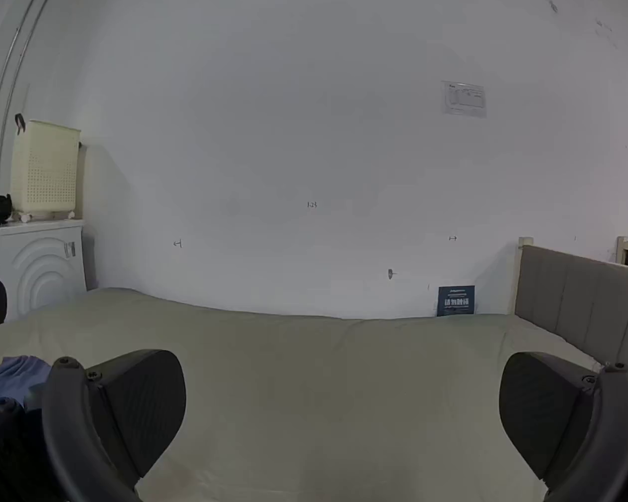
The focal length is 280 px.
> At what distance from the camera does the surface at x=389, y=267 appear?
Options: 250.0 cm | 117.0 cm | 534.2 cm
117.0 cm
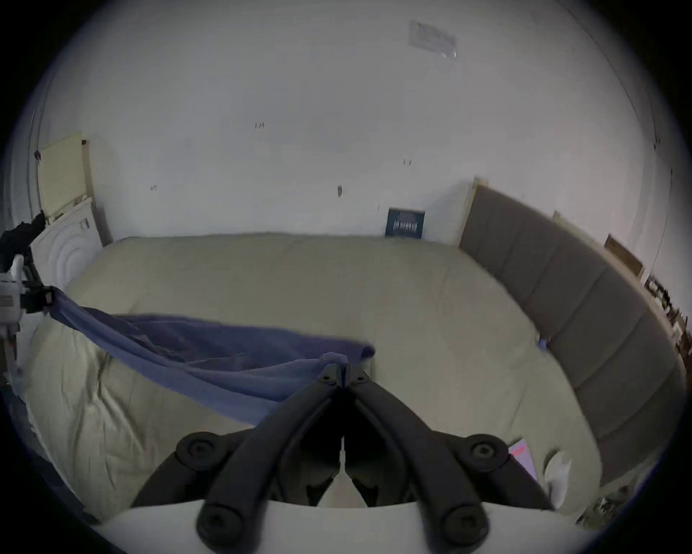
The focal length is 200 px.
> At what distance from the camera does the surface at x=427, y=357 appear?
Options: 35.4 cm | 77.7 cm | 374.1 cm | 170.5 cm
35.4 cm
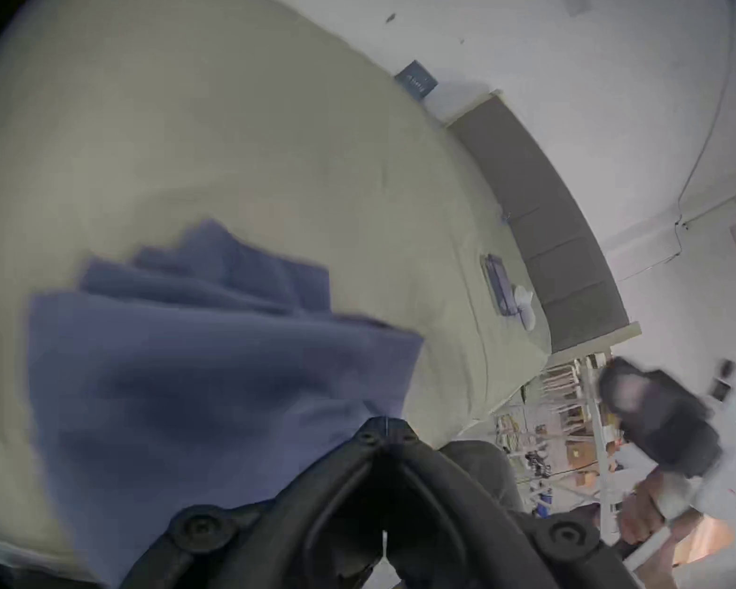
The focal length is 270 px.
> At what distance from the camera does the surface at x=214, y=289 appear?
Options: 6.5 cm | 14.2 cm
14.2 cm
